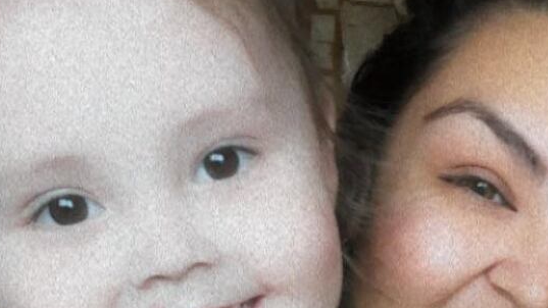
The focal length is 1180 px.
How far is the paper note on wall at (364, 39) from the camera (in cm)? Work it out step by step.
Edge pixels: (348, 2), (348, 85)
True size ≈ 22.2 cm
Apparent size = 85 - 2 = 83 px
Distance from the camera = focal length · true size / apparent size = 1180 · 22.2 / 83 = 315.6 cm
